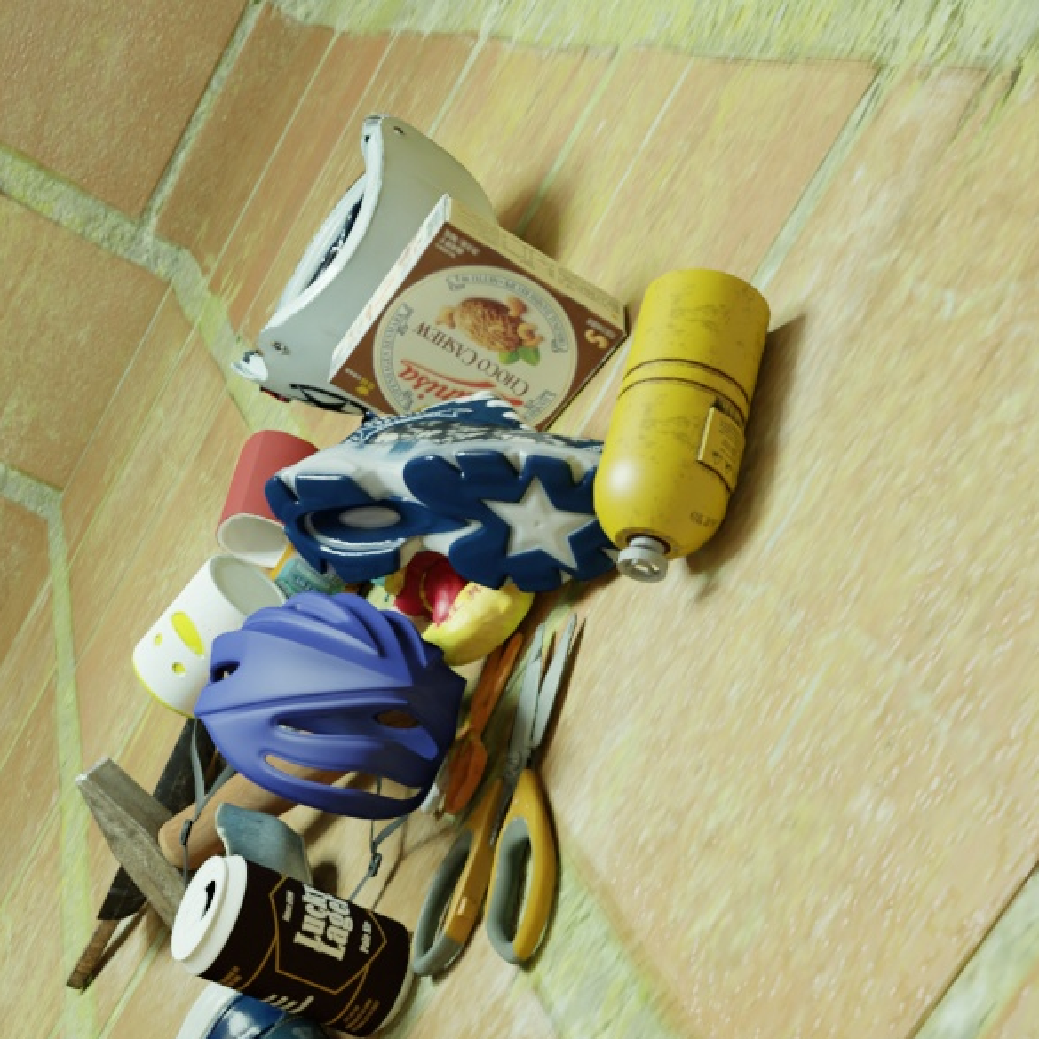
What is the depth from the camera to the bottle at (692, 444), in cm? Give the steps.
Opposite edges: (718, 271), (640, 582)
Physical span across the view ≈ 16.8 cm
Apparent span = √((718 - 640)² + (582 - 271)²) = 321 px
Focal length ≈ 1630 px
Distance = focal length · physical span / apparent span = 1630 · 16.8 / 321 = 85.3 cm
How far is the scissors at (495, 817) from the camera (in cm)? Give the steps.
Opposite edges: (571, 610), (437, 978)
Physical span across the view ≈ 22.0 cm
Apparent span = √((571 - 437)² + (978 - 610)²) = 392 px
Distance = focal length · physical span / apparent span = 1630 · 22.0 / 392 = 91.5 cm
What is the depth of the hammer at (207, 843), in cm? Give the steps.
Opposite edges: (108, 930), (339, 772)
Physical span across the view ≈ 19.7 cm
Apparent span = √((339 - 108)² + (930 - 772)²) = 280 px
Distance = focal length · physical span / apparent span = 1630 · 19.7 / 280 = 114.7 cm
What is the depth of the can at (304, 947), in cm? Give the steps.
Opposite edges: (180, 900), (405, 993)
Physical span across the view ≈ 14.0 cm
Apparent span = √((405 - 180)² + (993 - 900)²) = 243 px
Distance = focal length · physical span / apparent span = 1630 · 14.0 / 243 = 93.9 cm
